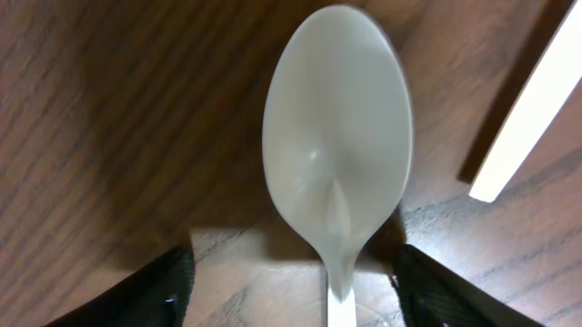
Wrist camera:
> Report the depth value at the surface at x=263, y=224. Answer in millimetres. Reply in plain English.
93mm or so.
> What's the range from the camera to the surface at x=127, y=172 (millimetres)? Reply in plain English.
88mm from the camera.
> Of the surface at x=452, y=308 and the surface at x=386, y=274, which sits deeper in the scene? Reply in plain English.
The surface at x=386, y=274 is further away.
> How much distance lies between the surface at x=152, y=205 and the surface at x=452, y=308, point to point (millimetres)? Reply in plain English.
roughly 85mm
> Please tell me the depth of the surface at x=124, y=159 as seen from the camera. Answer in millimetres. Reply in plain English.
Looks like 87mm.
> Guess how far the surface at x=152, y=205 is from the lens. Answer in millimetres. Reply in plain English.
92mm, roughly.
